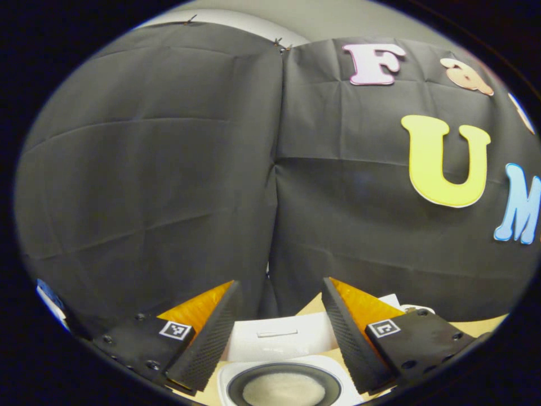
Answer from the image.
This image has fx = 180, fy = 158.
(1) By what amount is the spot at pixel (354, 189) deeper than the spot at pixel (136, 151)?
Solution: Approx. 173 millimeters.
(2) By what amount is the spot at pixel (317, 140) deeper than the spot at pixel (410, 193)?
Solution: Approx. 188 millimeters.
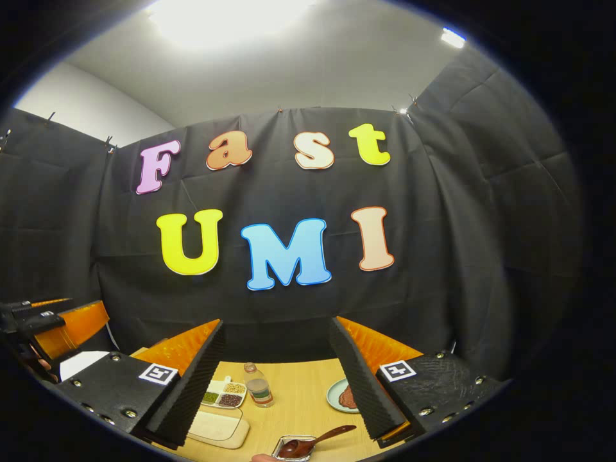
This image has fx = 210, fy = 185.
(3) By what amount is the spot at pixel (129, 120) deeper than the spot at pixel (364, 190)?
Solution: Approx. 334 millimeters.
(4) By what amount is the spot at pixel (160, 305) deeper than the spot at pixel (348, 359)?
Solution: Approx. 625 millimeters.
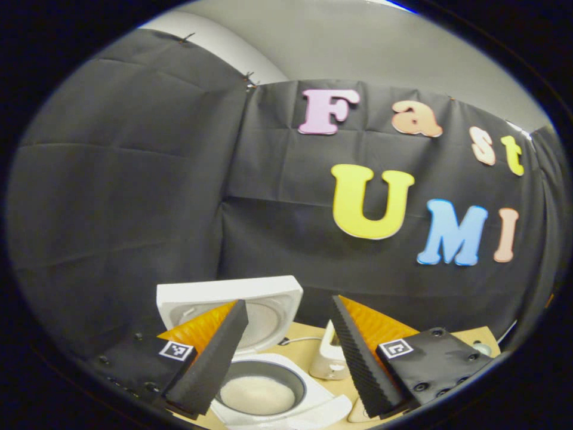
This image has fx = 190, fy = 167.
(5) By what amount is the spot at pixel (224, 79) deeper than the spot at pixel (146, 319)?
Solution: Approx. 248 millimeters.
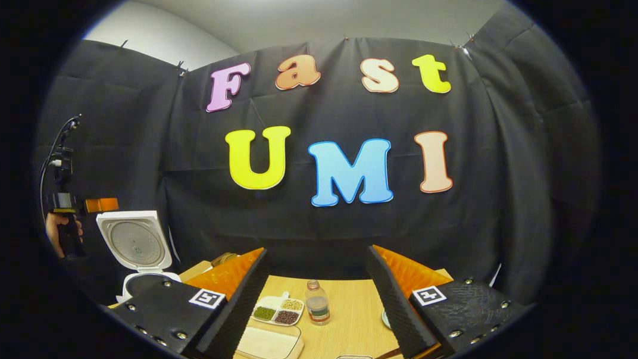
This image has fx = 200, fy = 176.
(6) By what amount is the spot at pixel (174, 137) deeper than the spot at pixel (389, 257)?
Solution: Approx. 692 millimeters.
